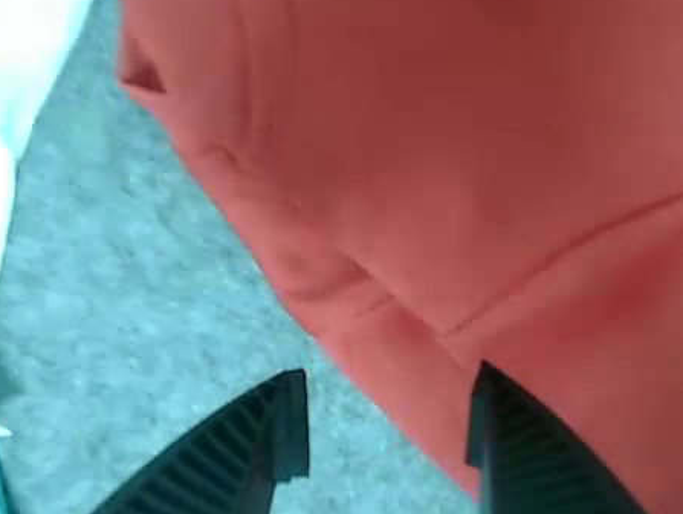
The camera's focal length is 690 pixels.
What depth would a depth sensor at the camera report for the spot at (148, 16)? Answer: roughly 145 mm
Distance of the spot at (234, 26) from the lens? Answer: roughly 147 mm
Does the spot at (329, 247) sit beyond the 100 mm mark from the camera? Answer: yes
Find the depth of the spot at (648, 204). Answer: roughly 156 mm
